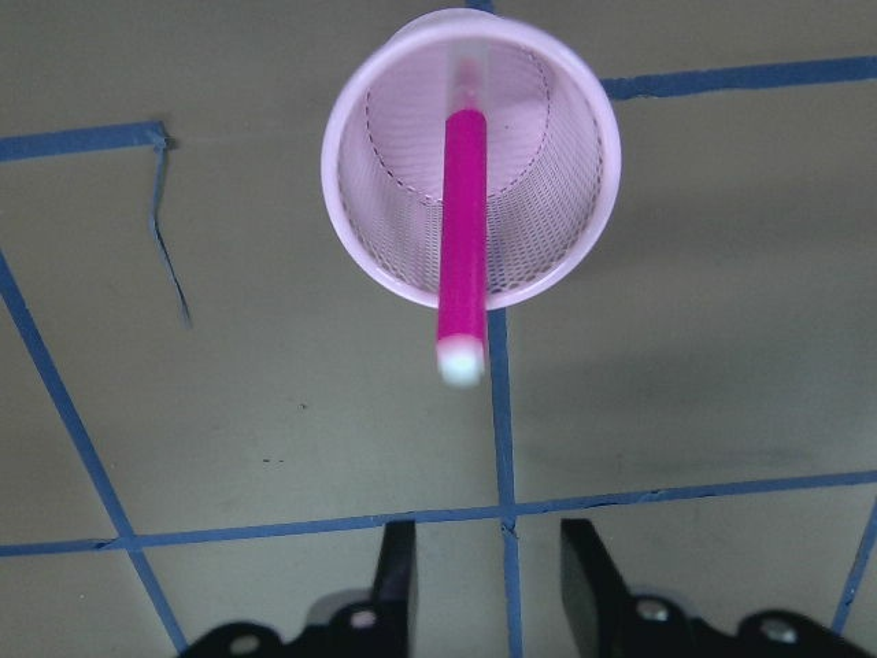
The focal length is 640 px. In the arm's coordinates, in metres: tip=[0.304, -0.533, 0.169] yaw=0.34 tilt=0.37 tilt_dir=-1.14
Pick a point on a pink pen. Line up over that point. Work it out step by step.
Pink pen: at (461, 332)
Where the gripper would land: (450, 281)
Error right in the image: about -0.003 m
Error up in the image: about 0.041 m, after correcting for the viewing angle (in raw pixels, the point is below the landing spot)
Image right, in the arm's axes = (cos(yaw), sin(yaw)) = (cos(0.34), sin(0.34)) = (0.943, 0.333)
Image up, in the arm's axes = (-sin(yaw), cos(yaw)) = (-0.333, 0.943)
Move = error right * image right + error up * image up = -0.003 * (0.943, 0.333) + 0.041 * (-0.333, 0.943) = (-0.016, 0.038) m
Target = tip + move = (0.304, -0.533) + (-0.016, 0.038) = (0.288, -0.495) m
Length of the move = sqrt((-0.016)^2 + 0.038^2) = 0.041 m
Already lined up (within 0.02 m)? 0.041 >= 0.02, so no
